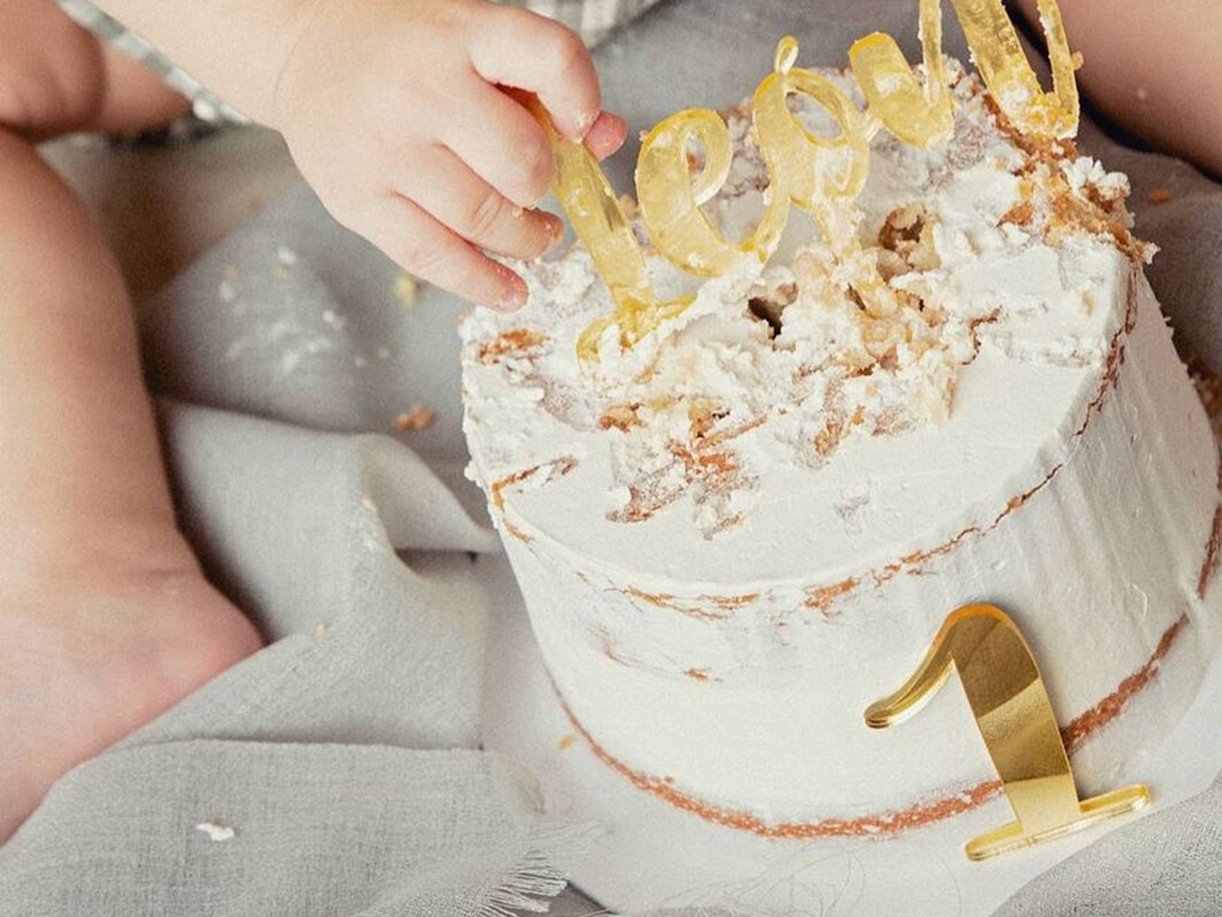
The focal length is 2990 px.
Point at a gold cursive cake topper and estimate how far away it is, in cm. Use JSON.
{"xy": [803, 149], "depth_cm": 65.7}
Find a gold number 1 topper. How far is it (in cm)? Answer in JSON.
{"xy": [1006, 730], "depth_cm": 65.2}
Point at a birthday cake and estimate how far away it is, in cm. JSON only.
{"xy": [850, 448], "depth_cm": 63.9}
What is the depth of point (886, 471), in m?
0.63
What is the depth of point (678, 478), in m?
0.65
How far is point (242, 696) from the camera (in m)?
0.74
